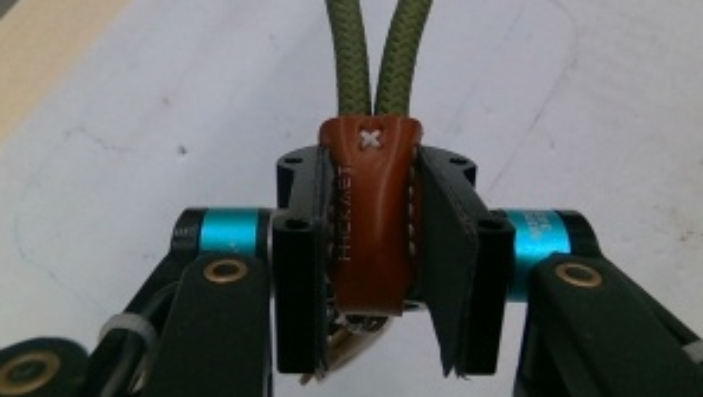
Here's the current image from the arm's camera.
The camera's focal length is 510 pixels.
Relative to the camera, point [614, 46] sits at a depth of 28.5 centimetres.
Between point [24, 204] and point [592, 185], the distance is 29.8 centimetres.
Point [592, 185] sits 26.4 centimetres from the camera.
Point [640, 218] is at a depth of 26.0 centimetres.
Point [72, 98] and point [604, 72] sit about 29.8 centimetres from each other.
The distance from the camera to point [604, 72] is 28.1 centimetres.
Along the camera's viewing axis, point [394, 332] is 24.8 centimetres out.
Measured point to point, point [394, 332] and point [640, 218] are 13.3 centimetres apart.
